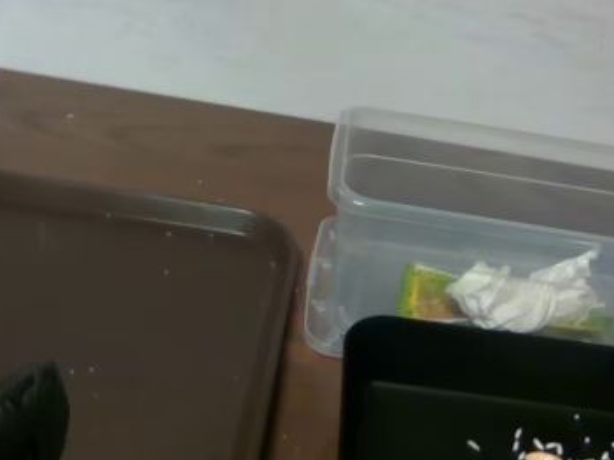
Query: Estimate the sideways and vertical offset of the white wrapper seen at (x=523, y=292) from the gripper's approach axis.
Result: right 10.2 cm, down 10.4 cm
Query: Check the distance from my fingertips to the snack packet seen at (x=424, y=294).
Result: approx. 22.9 cm
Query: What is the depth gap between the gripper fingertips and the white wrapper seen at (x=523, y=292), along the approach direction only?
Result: approx. 19.0 cm
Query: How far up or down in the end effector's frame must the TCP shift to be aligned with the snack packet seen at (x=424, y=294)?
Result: down 10.9 cm
